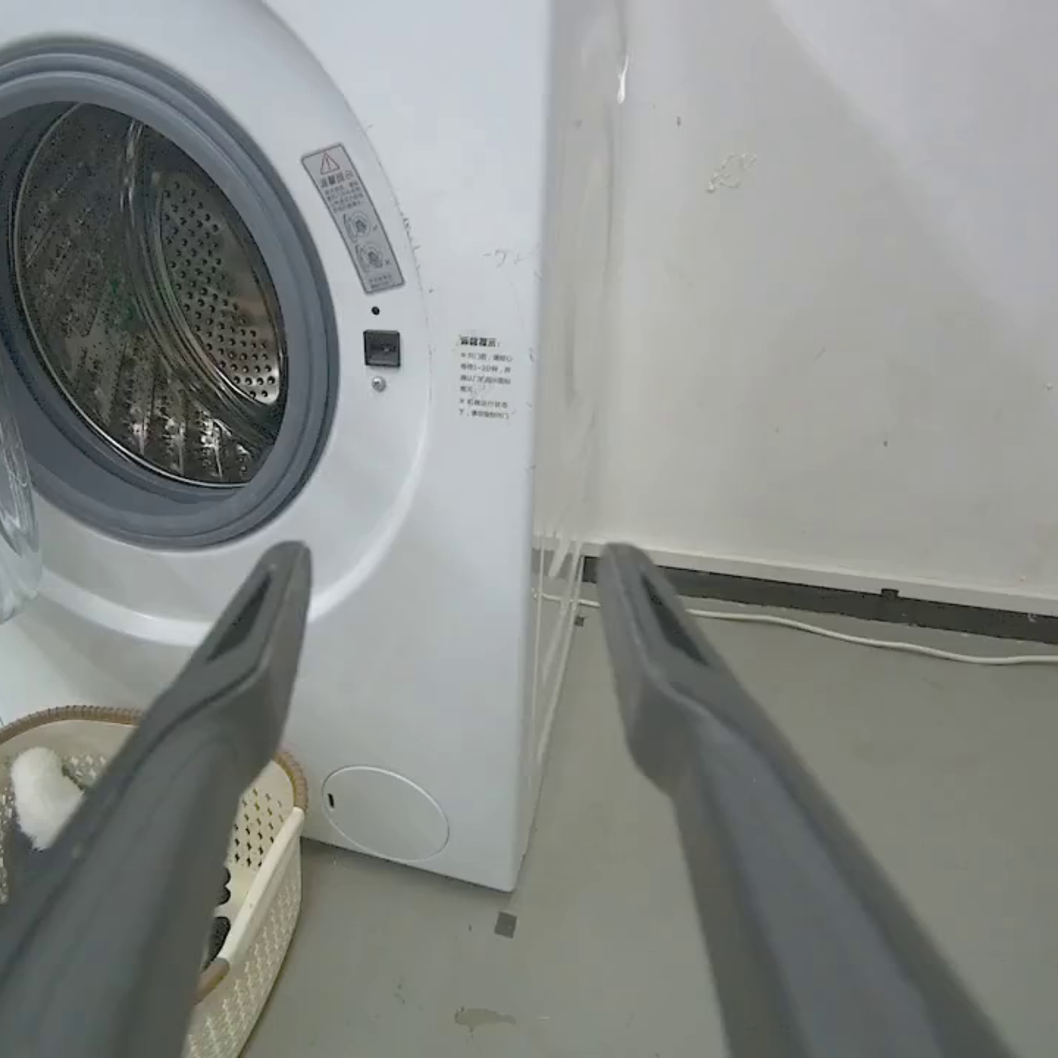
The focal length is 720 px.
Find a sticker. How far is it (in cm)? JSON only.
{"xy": [329, 166], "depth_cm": 39.2}
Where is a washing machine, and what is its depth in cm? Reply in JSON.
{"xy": [271, 196], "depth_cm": 40.7}
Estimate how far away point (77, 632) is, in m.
0.614
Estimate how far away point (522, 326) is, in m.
0.381
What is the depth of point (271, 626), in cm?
9.4
